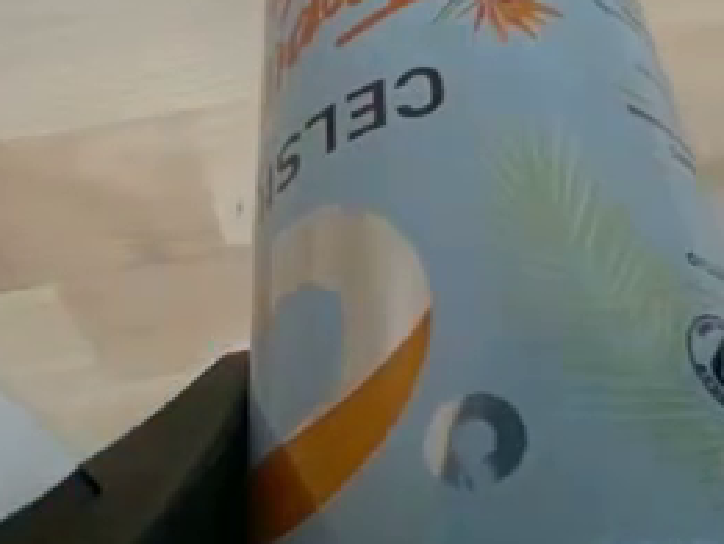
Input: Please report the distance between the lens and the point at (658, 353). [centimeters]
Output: 7.6
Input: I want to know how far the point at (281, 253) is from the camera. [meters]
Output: 0.095
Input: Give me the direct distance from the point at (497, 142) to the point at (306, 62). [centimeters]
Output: 3.0
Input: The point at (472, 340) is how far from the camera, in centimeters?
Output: 7.7
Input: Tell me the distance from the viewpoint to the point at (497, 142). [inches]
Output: 3.4
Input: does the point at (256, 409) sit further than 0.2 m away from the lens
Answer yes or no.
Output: no
